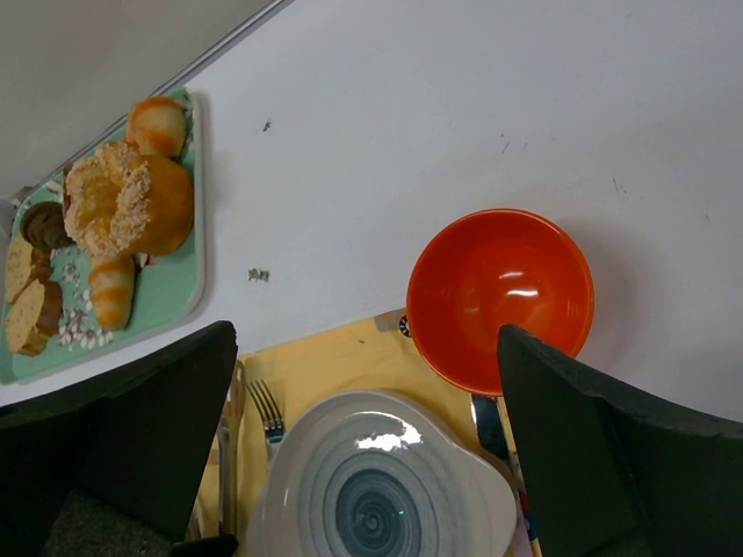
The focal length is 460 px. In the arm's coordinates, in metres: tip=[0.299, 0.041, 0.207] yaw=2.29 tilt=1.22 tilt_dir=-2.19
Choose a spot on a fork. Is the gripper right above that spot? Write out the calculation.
Fork: at (272, 418)
Spot straight below the gripper: (524, 372)
Gap right in the picture: about -0.221 m
Gap up in the picture: about -0.032 m
Picture right, in the arm's axes = (cos(yaw), sin(yaw)) = (cos(2.29), sin(2.29)) = (-0.659, 0.752)
Picture up, in the arm's axes = (-sin(yaw), cos(yaw)) = (-0.752, -0.659)
Move = gap right * picture right + gap up * picture up = -0.221 * (-0.659, 0.752) + (-0.032) * (-0.752, -0.659) = (0.170, -0.145) m
New position = tip + move = (0.299, 0.041) + (0.170, -0.145) = (0.469, -0.104) m
Distance to move = sqrt(0.170^2 + (-0.145)^2) = 0.223 m
Lined up (within 0.02 m)? 0.223 >= 0.02, so no
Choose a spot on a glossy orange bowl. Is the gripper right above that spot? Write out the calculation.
Glossy orange bowl: at (502, 267)
Spot straight below the gripper: (524, 372)
Gap right in the picture: about 0.000 m
Gap up in the picture: about 0.064 m
Picture right, in the arm's axes = (cos(yaw), sin(yaw)) = (cos(2.29), sin(2.29)) = (-0.659, 0.752)
Picture up, in the arm's axes = (-sin(yaw), cos(yaw)) = (-0.752, -0.659)
Move = gap right * picture right + gap up * picture up = 0.000 * (-0.659, 0.752) + 0.064 * (-0.752, -0.659) = (-0.048, -0.042) m
New position = tip + move = (0.299, 0.041) + (-0.048, -0.042) = (0.251, -0.001) m
Distance to move = sqrt((-0.048)^2 + (-0.042)^2) = 0.064 m
Lined up (within 0.02 m)? 0.064 >= 0.02, so no
